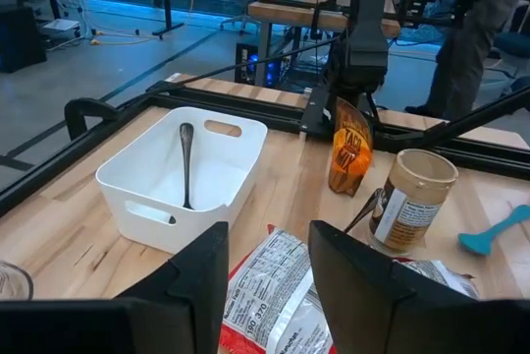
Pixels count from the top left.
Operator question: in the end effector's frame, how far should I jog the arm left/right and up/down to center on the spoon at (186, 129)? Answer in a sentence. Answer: You'd move 9 cm left and 3 cm down.
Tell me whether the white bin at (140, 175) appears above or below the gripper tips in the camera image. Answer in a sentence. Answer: In the camera image, the white bin at (140, 175) is above the gripper tips.
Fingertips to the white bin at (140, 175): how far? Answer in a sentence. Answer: I'd put it at 32 cm.
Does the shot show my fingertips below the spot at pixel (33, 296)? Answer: No.
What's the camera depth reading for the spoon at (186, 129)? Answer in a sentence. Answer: It's roughly 46 cm from the lens.
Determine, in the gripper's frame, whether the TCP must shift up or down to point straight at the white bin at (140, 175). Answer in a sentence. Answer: Move down.
